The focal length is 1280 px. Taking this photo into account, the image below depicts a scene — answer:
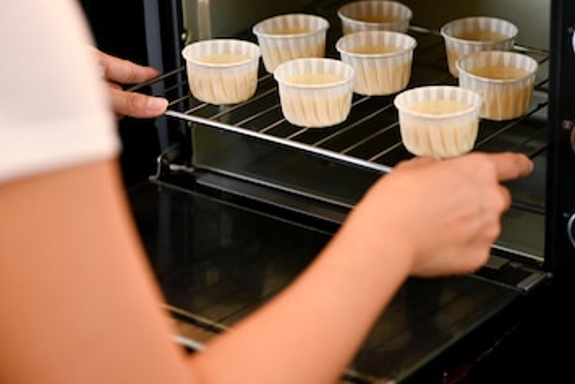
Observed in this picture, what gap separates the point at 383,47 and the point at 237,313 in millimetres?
370

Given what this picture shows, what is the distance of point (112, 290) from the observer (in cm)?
63

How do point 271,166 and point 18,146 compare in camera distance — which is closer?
point 18,146

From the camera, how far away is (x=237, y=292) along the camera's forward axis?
0.99m

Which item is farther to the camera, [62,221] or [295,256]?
[295,256]

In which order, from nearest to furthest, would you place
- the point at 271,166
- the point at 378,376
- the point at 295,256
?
the point at 378,376, the point at 295,256, the point at 271,166

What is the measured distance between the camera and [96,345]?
634mm

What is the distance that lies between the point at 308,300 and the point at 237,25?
564 millimetres

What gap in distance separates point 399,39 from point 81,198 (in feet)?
2.10

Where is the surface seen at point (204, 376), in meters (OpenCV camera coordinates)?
(-0.05, 0.10, 0.71)

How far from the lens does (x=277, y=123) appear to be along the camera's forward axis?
1176 mm

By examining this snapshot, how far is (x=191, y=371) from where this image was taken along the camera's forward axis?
697 millimetres

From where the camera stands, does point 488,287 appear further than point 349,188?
No

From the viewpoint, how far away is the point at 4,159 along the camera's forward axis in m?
0.59

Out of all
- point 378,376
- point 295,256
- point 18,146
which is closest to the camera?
point 18,146

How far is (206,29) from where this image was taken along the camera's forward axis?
1.22 metres

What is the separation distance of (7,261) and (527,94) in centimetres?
62

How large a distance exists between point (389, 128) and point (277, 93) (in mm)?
148

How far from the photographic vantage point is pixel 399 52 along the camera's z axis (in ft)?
3.84

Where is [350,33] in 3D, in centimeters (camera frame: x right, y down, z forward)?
(6, -16, 126)

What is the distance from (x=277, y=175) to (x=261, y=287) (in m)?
0.24

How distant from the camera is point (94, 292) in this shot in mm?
627

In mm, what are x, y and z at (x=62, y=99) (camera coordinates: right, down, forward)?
(-104, -43, 596)
